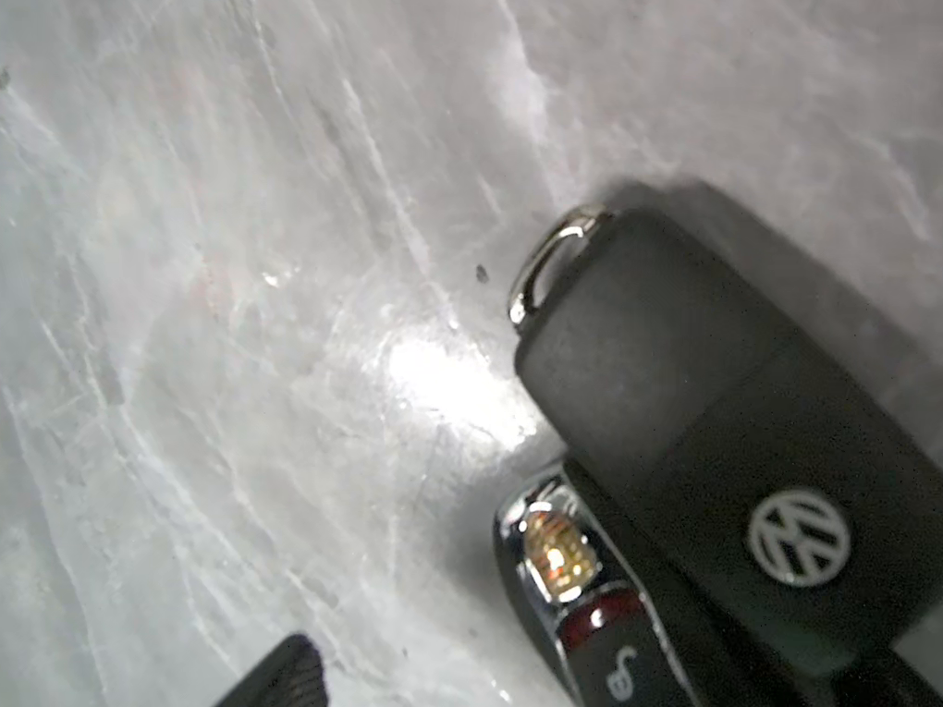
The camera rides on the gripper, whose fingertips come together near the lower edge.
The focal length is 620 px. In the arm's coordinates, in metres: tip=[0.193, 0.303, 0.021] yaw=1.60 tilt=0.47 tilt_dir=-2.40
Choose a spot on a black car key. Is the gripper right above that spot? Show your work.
Black car key: pixel (770, 478)
Going straight down, the gripper lands at: (560, 671)
Offset right in the picture ≈ 0.029 m
Offset up in the picture ≈ 0.034 m
Picture right, in the arm's axes = (cos(yaw), sin(yaw)) = (cos(1.60), sin(1.60)) = (-0.029, 1.000)
Picture up, in the arm's axes = (-sin(yaw), cos(yaw)) = (-1.000, -0.029)
Move = offset right * picture right + offset up * picture up = 0.029 * (-0.029, 1.000) + 0.034 * (-1.000, -0.029) = (-0.035, 0.028) m
Goal = tip + move = (0.193, 0.303) + (-0.035, 0.028) = (0.158, 0.331) m
Distance to move = sqrt((-0.035)^2 + 0.028^2) = 0.045 m
Lined up (within 0.02 m)? 0.045 >= 0.02, so no
